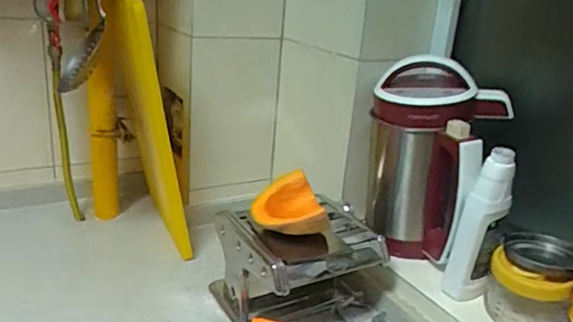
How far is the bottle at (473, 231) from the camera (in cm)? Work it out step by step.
Opposite edges: (506, 148), (456, 300)
Physical size ≈ 21.3 cm
Size in the image = sqrt((506 - 456)^2 + (300 - 148)^2) = 160 px
Focal length ≈ 510 px
Distance = focal length * physical size / size in the image = 510 * 21.3 / 160 = 67.9 cm
